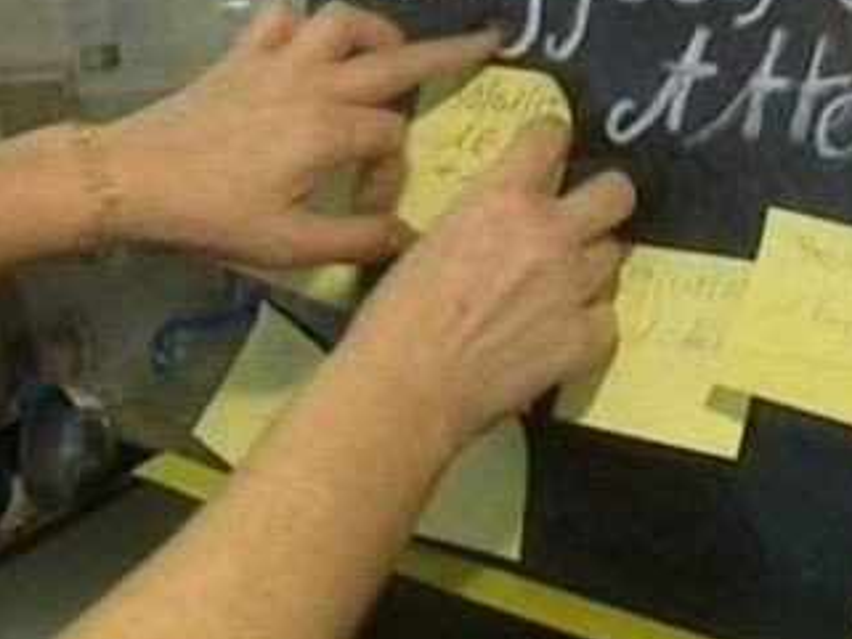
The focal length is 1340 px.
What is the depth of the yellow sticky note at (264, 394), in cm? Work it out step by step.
Edges: (296, 322), (201, 445)
Actual size: about 8.5 cm
Size in the image = sqrt((296 - 201)^2 + (445 - 322)^2) = 155 px
Depth = focal length * actual size / size in the image = 1340 * 8.5 / 155 = 73.5 cm
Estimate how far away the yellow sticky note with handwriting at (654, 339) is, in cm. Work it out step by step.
Edges: (693, 251), (649, 442)
Actual size: about 8.8 cm
Size in the image = sqrt((693 - 649)^2 + (442 - 251)^2) = 196 px
Depth = focal length * actual size / size in the image = 1340 * 8.8 / 196 = 60.2 cm
